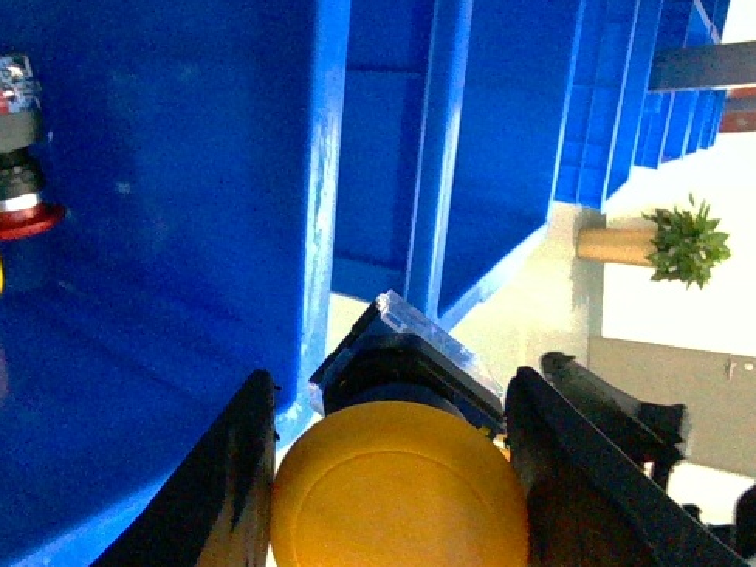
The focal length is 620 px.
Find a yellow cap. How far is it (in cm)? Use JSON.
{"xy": [398, 515], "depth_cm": 8.3}
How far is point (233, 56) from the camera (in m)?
0.23
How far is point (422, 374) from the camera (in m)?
0.11
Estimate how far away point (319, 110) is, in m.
0.21
